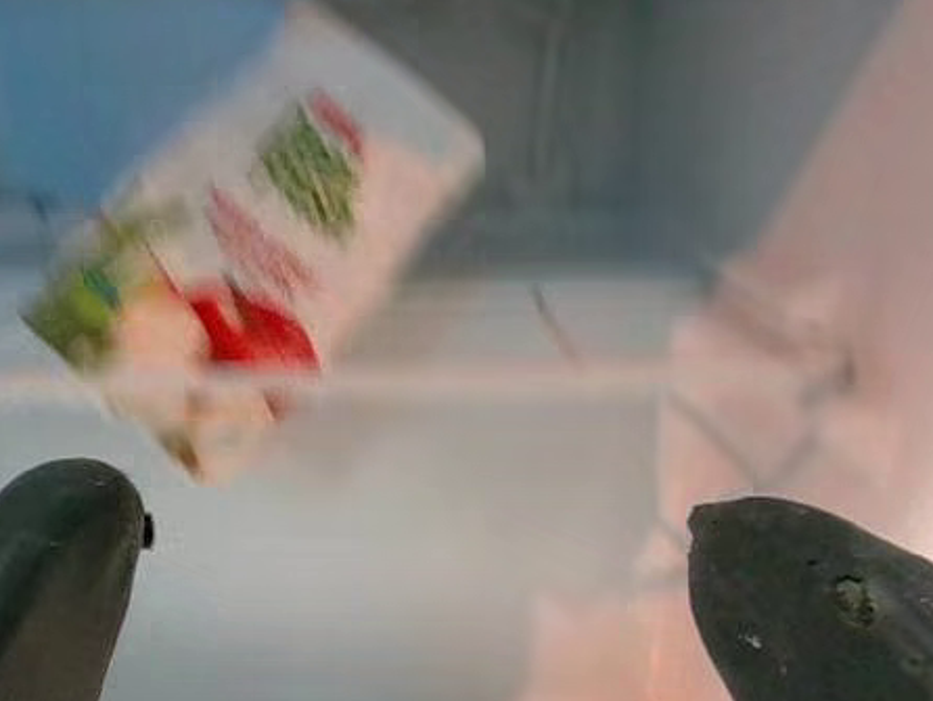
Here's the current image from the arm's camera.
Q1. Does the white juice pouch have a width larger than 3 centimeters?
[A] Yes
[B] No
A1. [A]

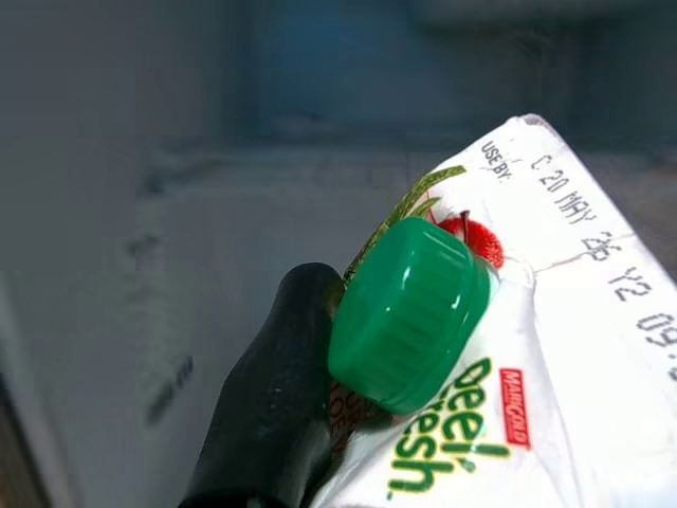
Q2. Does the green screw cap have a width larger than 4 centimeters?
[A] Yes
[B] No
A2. [B]

